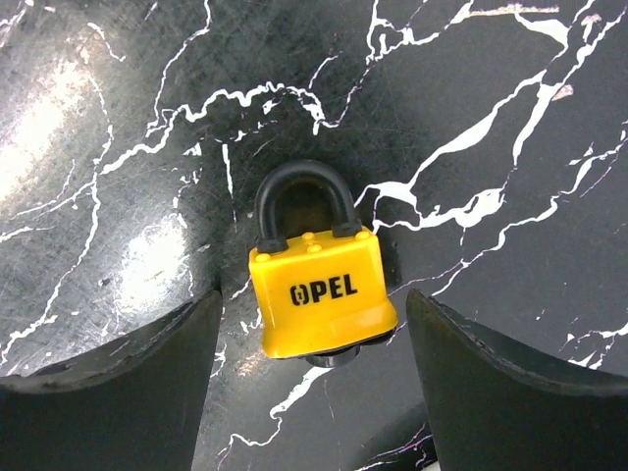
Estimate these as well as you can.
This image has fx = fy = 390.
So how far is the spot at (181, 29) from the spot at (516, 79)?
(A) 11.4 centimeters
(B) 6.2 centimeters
(A)
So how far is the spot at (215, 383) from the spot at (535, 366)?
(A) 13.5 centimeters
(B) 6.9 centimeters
(A)
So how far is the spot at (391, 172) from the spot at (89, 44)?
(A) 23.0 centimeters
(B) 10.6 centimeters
(B)
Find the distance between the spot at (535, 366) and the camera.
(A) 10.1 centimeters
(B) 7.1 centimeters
(B)
